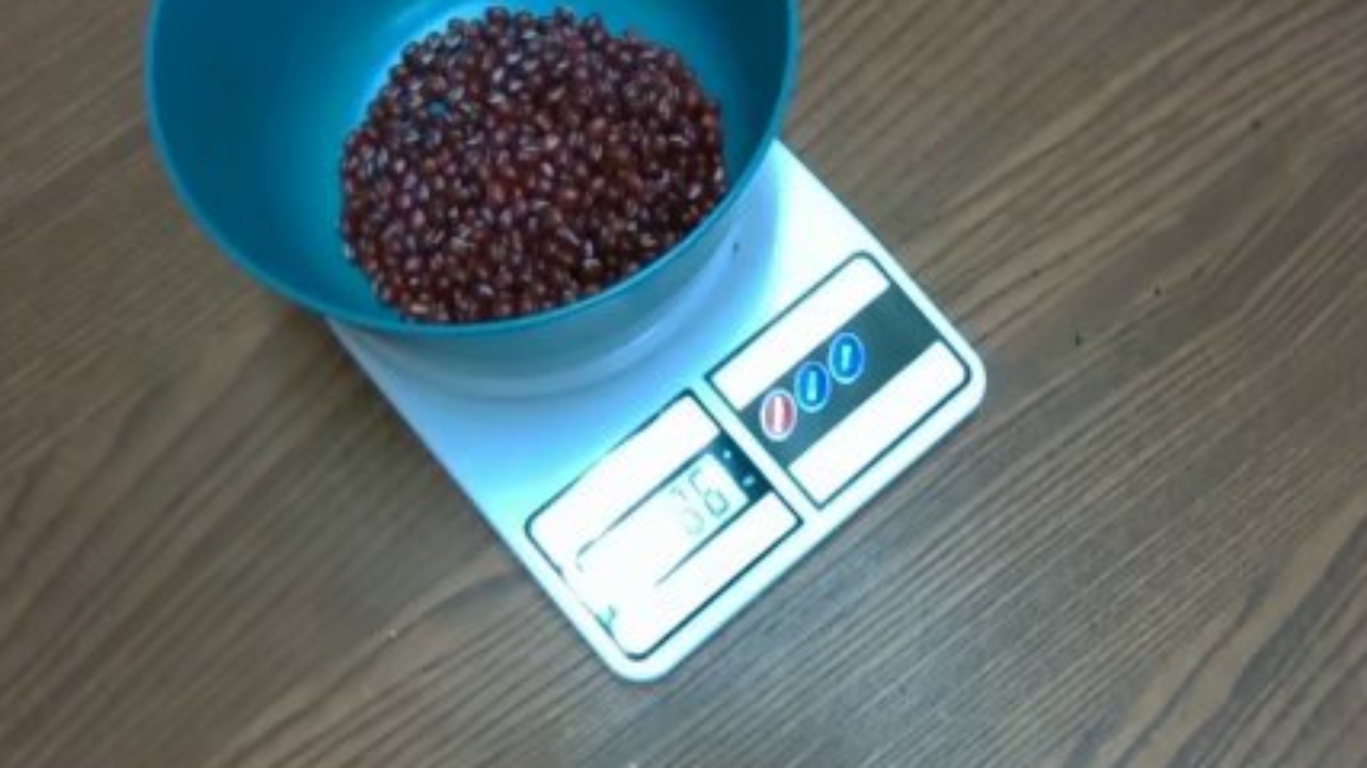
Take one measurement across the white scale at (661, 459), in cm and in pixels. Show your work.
Actual size ≈ 15.3 cm
Edges: (485, 511), (851, 211)
Size in the image = √((851 - 485)² + (511 - 211)²) = 473 px
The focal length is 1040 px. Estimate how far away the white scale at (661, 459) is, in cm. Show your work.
Distance from the camera = focal length × actual size / size in the image = 1040 × 15.3 / 473 = 33.6 cm
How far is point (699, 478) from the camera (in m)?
0.33
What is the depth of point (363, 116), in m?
0.33
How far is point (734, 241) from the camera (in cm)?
33.7
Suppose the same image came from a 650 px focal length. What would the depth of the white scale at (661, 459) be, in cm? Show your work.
Distance from the camera = focal length × actual size / size in the image = 650 × 15.3 / 473 = 21.0 cm
